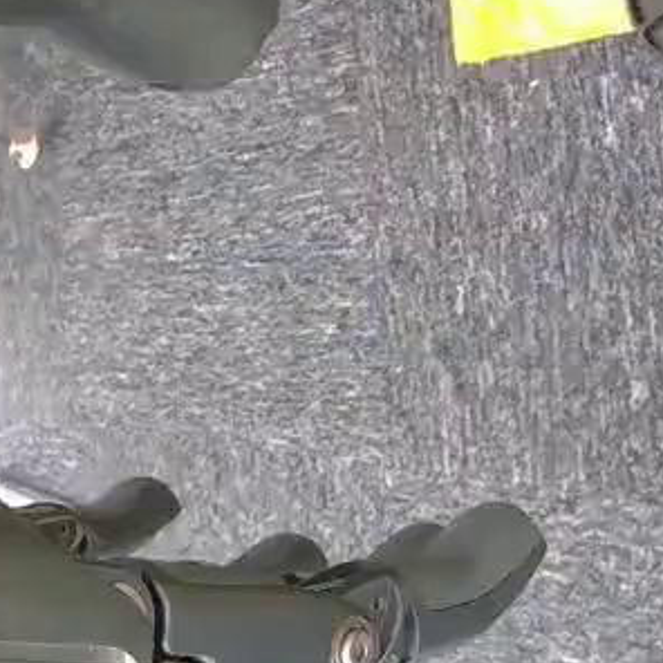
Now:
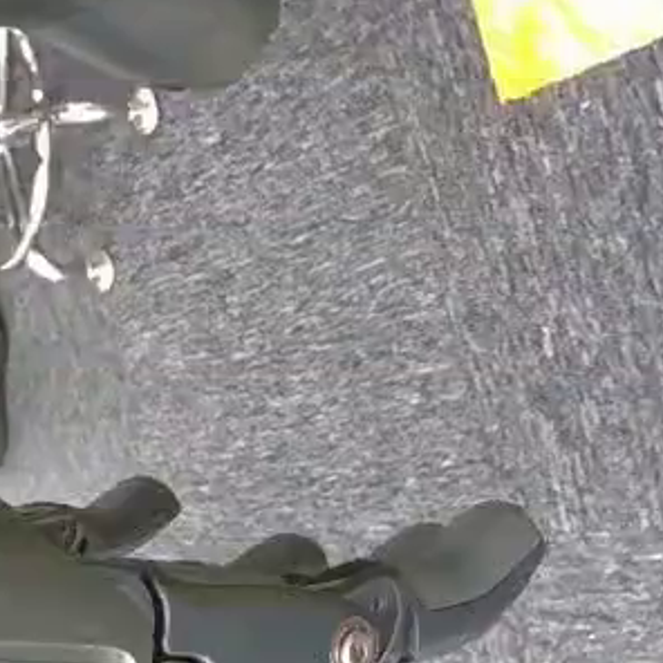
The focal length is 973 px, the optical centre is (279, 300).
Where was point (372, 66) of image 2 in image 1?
[343, 1]
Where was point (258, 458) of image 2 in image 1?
[177, 357]
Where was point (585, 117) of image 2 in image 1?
[531, 96]
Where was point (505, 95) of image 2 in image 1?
[461, 57]
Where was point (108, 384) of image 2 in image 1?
[43, 260]
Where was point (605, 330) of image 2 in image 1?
[514, 299]
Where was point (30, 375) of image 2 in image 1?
out of view
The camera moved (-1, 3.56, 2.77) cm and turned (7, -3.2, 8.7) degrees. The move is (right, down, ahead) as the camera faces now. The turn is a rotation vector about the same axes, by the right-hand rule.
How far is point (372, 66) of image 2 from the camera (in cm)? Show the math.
In image 1: (343, 1)
Lens distortion: small
Without the rotation = (343, 1) rotated by (-7, 3.2, -8.7) degrees = (359, 116)
Shift in y = 116 - 66 = 50 px
Pixels from centre = 116 - 300 = -184 px
Depth = (focal length · move down - pixels from centre · move ahead) / shift = (973 · 3.56 - (-184) · 2.77) / 50 = (3463.88 - (-509.68)) / 50 = 3973.56 / 50 = 79.5 cm
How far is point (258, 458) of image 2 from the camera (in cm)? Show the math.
In image 1: (177, 357)
Lens distortion: small
Without the rotation = (177, 357) rotated by (-7, 3.2, -8.7) degrees = (249, 488)
Shift in y = 488 - 458 = 30 px
Pixels from centre = 488 - 300 = 188 px
Depth = (focal length · move down - pixels from centre · move ahead) / shift = (973 · 3.56 - 188 · 2.77) / 30 = (3463.88 - 520.76) / 30 = 2943.12 / 30 = 98.1 cm
